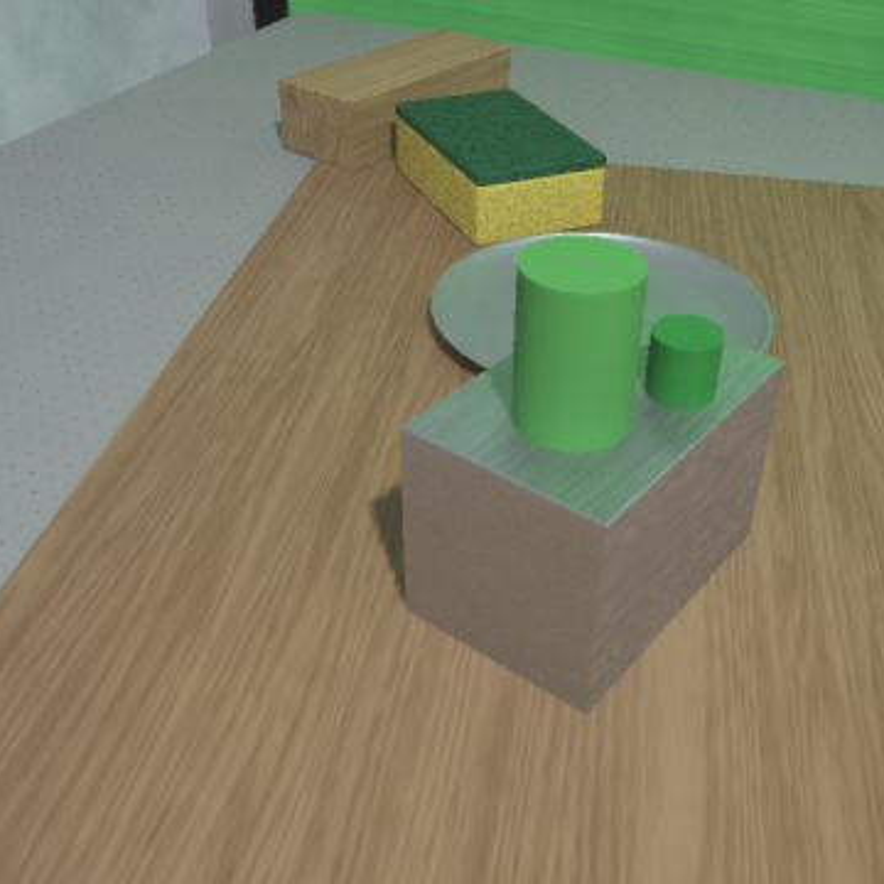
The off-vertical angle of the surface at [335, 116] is 0°.
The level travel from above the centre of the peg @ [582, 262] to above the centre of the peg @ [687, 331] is 34 mm.
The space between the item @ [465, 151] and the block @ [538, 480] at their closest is 171 mm.
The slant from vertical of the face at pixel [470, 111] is 90°.
